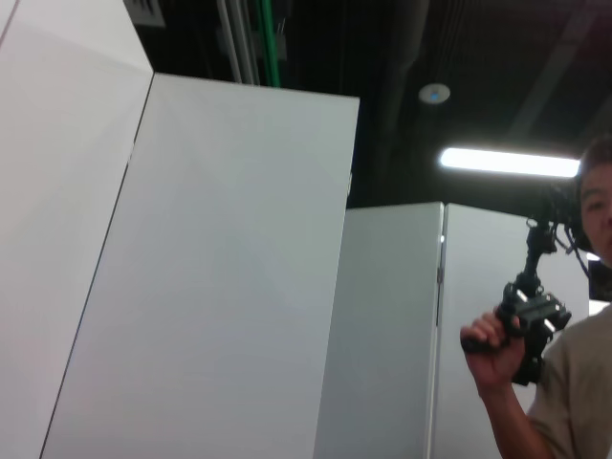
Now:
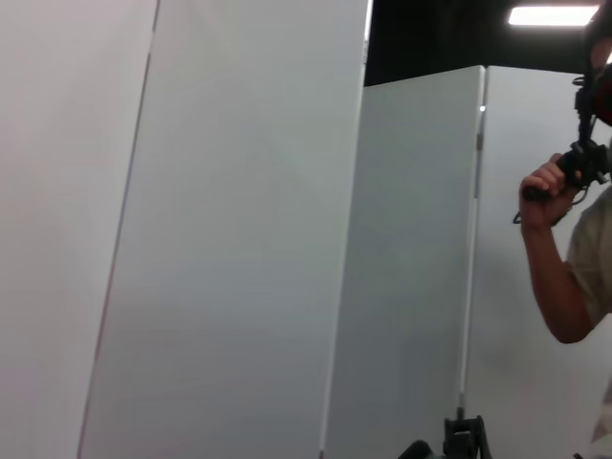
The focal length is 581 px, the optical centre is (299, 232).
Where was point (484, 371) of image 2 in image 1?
out of view
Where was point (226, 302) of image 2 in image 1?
[188, 439]
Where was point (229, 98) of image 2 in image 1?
[208, 214]
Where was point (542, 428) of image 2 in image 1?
out of view
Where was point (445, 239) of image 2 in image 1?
[405, 371]
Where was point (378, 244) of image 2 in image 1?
[335, 372]
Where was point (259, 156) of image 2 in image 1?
[237, 276]
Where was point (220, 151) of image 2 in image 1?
[195, 268]
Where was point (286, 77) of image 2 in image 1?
[269, 199]
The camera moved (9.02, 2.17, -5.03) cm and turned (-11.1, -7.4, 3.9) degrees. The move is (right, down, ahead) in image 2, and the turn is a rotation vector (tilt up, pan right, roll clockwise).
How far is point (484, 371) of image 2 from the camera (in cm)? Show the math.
Match in image 1: out of view, so can't triangulate
Depth by eye ~ 135.5 cm
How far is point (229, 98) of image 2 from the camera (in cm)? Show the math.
Match in image 1: (208, 214)
Lens distortion: small
With the camera's turn undone = (208, 214) rotated by (11.1, 7.4, -3.9) degrees = (278, 104)
Parallax in x = 278 - 229 = 49 px
Pixels from centre = 278 - 299 = -21 px
Depth = (focal length * move right - pixels from centre * move ahead) / parallax = (581 * 9.02 - (-21) * (-5.03)) / 49 = (5240.62 - 105.63) / 49 = 5134.99 / 49 = 104.8 cm
